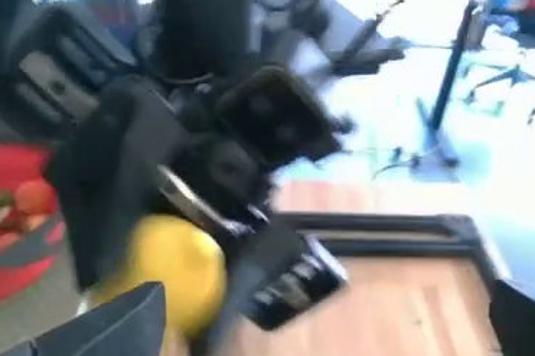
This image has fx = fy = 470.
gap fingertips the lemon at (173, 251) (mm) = 72
